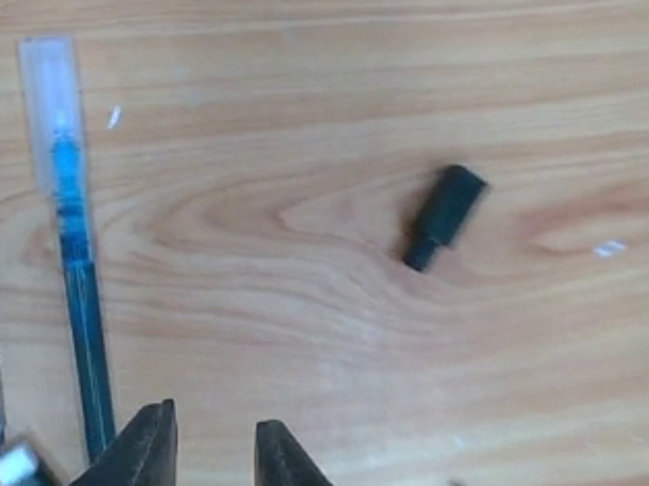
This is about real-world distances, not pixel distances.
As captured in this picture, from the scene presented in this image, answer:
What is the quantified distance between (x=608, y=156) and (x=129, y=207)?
0.16m

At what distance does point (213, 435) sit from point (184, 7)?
5.15 inches

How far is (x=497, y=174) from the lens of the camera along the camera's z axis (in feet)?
0.89

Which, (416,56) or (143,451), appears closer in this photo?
(143,451)

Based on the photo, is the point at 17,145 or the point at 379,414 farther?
the point at 379,414

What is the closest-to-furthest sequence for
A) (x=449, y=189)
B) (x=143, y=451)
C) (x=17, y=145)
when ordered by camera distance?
(x=143, y=451) → (x=17, y=145) → (x=449, y=189)

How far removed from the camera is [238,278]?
0.821 ft

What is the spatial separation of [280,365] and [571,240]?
0.10 meters

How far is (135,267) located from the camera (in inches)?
9.53

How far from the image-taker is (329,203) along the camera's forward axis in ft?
0.84

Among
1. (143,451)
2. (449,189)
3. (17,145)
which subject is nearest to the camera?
(143,451)

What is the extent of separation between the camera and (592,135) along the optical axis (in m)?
0.28

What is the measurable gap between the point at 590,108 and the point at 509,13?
41 millimetres

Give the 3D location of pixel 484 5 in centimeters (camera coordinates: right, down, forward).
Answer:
(4.9, -7.4, 27.0)

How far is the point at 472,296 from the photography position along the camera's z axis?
0.884 ft

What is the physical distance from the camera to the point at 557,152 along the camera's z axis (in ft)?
0.91

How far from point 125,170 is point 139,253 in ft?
0.08

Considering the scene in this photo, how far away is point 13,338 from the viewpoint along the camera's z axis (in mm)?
233

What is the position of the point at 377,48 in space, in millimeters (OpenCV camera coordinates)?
(15, -59, 261)

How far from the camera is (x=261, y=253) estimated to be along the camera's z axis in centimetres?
25.2

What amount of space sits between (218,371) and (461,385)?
81 mm

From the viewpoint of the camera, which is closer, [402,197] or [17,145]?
[17,145]

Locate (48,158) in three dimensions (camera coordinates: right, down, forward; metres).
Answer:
(-0.080, -0.025, 0.231)
